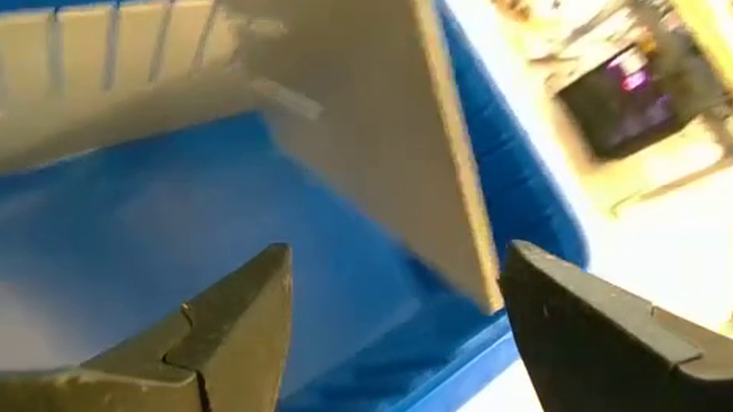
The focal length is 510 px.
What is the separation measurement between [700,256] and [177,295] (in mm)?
3308

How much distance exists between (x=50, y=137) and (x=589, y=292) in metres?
0.353

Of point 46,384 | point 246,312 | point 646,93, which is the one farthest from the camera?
point 646,93

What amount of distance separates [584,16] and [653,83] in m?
0.681

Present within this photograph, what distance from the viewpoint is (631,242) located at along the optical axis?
8.479 feet

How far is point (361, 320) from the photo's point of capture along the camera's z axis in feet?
1.405

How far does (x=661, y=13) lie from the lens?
103.44 inches

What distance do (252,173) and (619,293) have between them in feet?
1.234

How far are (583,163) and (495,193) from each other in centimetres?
249.9

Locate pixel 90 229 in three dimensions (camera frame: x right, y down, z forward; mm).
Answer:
(-194, 16, 350)

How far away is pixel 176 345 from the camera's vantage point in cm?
6.3

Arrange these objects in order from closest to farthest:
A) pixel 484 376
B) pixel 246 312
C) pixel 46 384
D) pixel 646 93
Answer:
pixel 46 384 < pixel 246 312 < pixel 484 376 < pixel 646 93

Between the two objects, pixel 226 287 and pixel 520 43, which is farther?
pixel 520 43

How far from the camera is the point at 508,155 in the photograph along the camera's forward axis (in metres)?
0.376

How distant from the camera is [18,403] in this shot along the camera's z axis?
1.37 inches

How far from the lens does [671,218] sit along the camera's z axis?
2.921m

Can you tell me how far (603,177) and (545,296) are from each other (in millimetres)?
2904

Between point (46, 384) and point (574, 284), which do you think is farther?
point (574, 284)

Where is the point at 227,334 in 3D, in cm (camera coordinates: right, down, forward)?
(-1.8, 1.7, 6.6)

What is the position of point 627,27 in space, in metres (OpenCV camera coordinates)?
(1.447, -0.992, 2.772)

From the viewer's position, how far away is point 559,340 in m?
0.084

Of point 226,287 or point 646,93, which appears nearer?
point 226,287

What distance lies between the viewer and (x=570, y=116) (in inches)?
110.73
